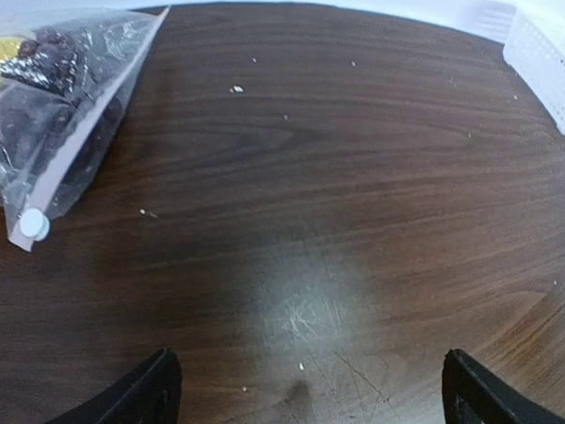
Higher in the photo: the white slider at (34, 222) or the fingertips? The white slider at (34, 222) is higher in the photo.
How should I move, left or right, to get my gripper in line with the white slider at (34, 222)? That's left.
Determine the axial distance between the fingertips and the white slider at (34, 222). The white slider at (34, 222): 4.7 cm.
